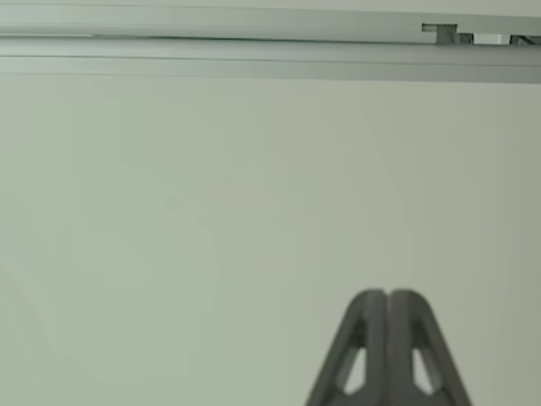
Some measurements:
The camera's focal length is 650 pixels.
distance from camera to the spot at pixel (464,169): 72.2 cm
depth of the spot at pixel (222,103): 74.9 cm
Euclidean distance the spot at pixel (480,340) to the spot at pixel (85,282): 52.9 cm
